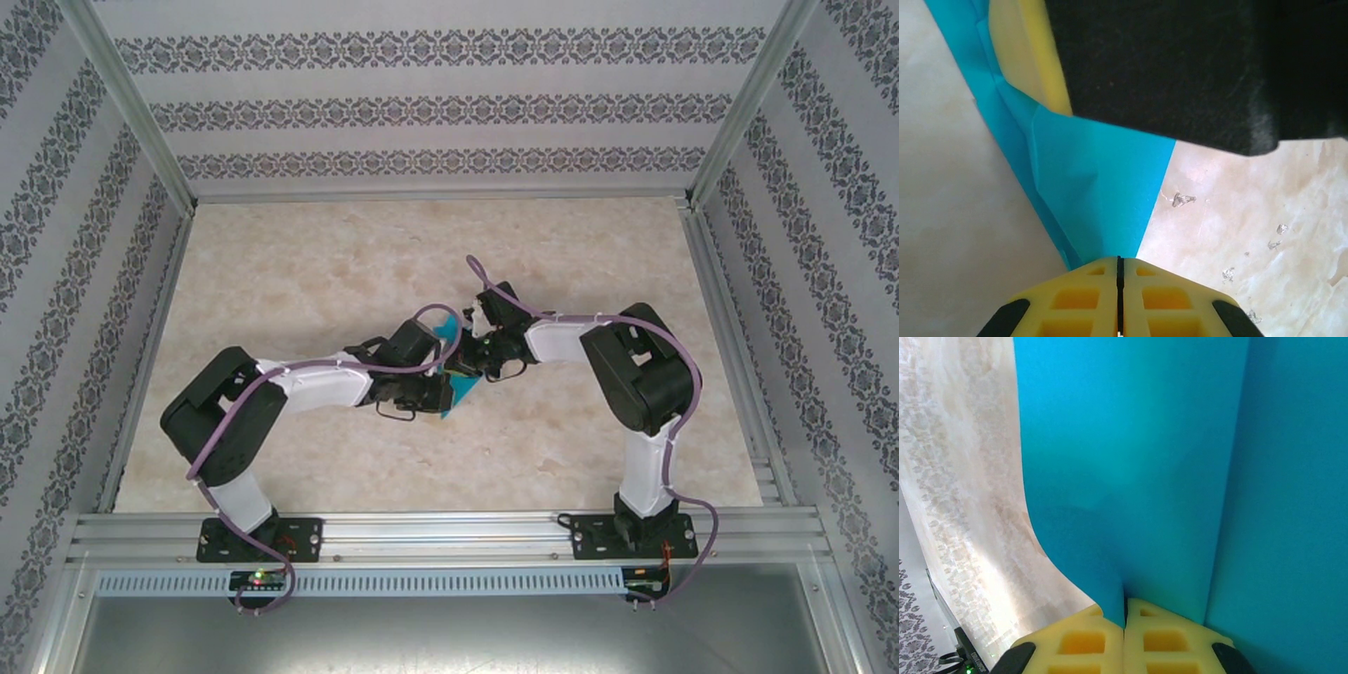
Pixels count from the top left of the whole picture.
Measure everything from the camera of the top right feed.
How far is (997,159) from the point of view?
0.270ft

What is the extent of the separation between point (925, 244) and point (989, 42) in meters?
0.059

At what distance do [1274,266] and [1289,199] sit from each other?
4.1 centimetres

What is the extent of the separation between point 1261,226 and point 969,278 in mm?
141

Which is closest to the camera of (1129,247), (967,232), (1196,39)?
(1196,39)

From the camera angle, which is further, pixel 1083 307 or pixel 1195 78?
pixel 1083 307

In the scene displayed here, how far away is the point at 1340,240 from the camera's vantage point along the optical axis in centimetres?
19.9

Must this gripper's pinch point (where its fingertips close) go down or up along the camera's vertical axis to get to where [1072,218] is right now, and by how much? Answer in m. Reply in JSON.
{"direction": "up", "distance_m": 0.018}

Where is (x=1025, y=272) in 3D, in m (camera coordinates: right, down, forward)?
(-0.031, 0.034, 0.091)

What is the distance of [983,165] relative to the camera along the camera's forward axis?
0.081m

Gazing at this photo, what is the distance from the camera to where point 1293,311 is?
0.181m

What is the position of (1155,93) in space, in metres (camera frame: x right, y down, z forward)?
(0.006, -0.012, 0.044)

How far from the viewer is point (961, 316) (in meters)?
0.084

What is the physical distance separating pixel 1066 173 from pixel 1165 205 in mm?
47

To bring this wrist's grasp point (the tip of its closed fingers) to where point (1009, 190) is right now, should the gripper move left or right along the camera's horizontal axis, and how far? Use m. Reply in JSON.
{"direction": "left", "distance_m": 0.035}

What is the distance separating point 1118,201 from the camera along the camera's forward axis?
102mm

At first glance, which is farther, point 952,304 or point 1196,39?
point 952,304

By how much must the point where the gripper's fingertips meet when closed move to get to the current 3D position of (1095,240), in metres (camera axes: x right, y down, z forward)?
(-0.009, -0.009, 0.006)

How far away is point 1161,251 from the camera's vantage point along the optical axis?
0.388ft

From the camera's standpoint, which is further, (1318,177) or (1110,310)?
(1318,177)

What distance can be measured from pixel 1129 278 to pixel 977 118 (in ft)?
0.203

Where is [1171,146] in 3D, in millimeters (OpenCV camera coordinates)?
(21, -10, 111)

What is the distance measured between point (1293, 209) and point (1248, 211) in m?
0.043

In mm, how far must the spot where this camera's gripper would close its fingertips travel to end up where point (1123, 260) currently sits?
9

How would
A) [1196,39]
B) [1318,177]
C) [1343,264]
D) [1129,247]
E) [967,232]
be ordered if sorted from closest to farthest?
1. [1196,39]
2. [967,232]
3. [1129,247]
4. [1318,177]
5. [1343,264]

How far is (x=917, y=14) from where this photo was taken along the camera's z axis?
6.9 centimetres

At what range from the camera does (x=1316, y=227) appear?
180mm
